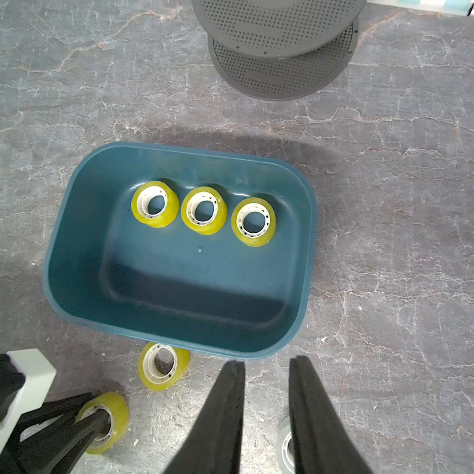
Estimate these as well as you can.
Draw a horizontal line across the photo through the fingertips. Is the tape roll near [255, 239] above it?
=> Yes.
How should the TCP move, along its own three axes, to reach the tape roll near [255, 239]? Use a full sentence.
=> The TCP reaches the tape roll near [255, 239] after a tool-frame translation of 0.014 meters left, 0.045 meters down and 0.183 meters forward.
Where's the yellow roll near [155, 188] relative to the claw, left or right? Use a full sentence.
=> From the hand's current position, the yellow roll near [155, 188] is to the left.
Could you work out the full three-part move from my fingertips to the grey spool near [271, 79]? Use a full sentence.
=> I can touch the grey spool near [271, 79] with my fingertips by moving 0.002 meters right, 0.096 meters up and 0.318 meters forward.
